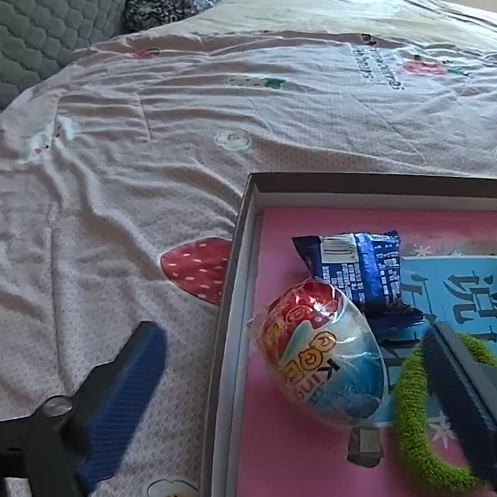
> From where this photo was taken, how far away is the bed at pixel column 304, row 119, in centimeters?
38.1
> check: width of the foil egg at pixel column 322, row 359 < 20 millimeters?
No
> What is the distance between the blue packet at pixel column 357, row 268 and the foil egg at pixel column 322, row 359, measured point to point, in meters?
0.078
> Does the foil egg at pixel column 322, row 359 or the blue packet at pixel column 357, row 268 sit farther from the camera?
blue packet
